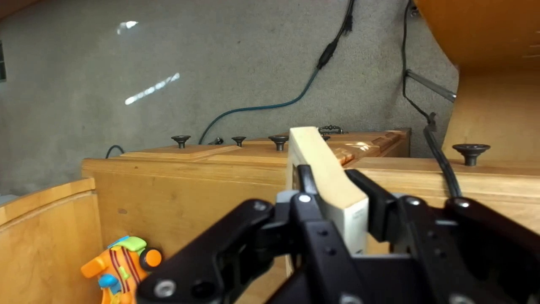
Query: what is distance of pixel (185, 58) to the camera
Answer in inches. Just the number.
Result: 53.7
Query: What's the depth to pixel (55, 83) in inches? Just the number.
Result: 77.1
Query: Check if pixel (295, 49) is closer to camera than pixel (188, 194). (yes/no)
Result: No
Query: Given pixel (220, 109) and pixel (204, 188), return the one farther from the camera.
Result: pixel (220, 109)
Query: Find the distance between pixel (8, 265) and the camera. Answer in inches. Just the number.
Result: 14.5
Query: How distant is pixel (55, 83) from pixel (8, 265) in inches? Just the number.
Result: 78.5
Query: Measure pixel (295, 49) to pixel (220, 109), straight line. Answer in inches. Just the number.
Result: 16.2
